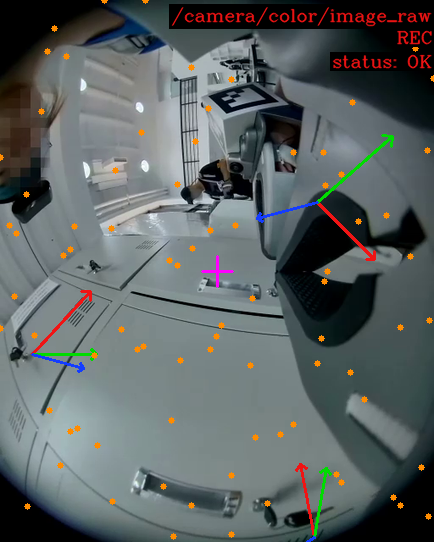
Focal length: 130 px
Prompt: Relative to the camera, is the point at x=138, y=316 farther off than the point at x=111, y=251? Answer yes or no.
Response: no

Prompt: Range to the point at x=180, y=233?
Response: 55.7 centimetres

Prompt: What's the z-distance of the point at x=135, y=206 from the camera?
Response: 436.5 centimetres

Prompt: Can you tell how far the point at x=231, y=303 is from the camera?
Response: 21.9 centimetres

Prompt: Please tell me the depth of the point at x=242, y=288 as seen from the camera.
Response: 24.8 centimetres

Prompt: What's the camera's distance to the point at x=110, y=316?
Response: 19.0 centimetres

